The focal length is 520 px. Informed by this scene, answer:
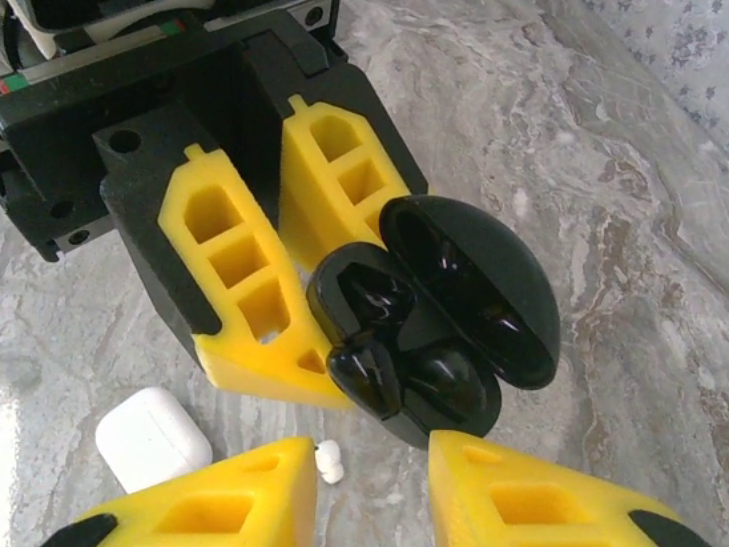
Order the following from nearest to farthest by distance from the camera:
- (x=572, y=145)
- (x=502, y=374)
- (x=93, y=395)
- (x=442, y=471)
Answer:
1. (x=442, y=471)
2. (x=502, y=374)
3. (x=93, y=395)
4. (x=572, y=145)

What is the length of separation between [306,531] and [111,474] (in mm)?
241

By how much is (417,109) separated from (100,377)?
348 millimetres

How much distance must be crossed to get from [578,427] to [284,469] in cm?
30.0

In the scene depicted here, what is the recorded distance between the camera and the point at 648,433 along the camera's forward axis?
33.4 cm

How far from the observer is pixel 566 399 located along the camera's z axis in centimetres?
34.0

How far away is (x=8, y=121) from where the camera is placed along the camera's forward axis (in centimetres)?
9.8

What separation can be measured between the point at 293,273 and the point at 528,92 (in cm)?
49.6

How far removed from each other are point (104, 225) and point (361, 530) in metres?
0.213

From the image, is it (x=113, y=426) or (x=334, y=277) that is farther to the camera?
(x=113, y=426)

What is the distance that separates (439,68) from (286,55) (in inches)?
17.78

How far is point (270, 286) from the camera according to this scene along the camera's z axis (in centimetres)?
10.7

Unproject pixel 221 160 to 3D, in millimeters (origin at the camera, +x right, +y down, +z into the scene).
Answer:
(-30, -24, 108)

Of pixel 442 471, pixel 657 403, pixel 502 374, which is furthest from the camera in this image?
pixel 657 403

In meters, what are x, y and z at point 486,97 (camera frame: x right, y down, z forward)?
(0.122, -0.176, 0.514)

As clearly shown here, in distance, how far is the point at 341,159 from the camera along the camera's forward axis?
0.385 feet

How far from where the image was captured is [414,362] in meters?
0.101

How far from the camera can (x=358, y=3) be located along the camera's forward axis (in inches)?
22.90

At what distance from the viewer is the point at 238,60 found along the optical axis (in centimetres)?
11.9

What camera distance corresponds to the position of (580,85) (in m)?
0.550

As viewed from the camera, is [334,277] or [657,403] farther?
[657,403]

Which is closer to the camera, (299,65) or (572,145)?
(299,65)

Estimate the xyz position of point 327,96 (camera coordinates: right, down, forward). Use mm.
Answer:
(-8, -41, 120)
